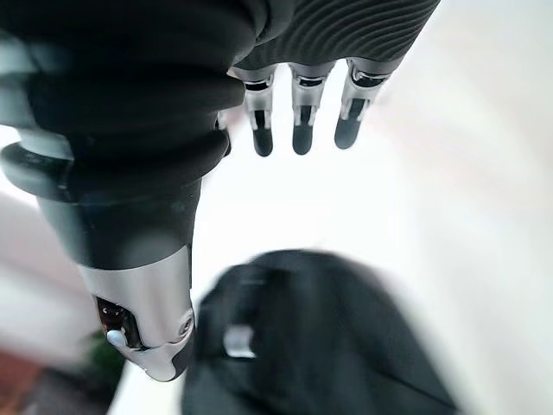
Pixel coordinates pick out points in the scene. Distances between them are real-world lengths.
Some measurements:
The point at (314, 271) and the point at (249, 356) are 0.116 m apart.
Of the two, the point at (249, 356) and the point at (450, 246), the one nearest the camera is the point at (450, 246).
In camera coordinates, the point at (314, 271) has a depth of 0.312 m.
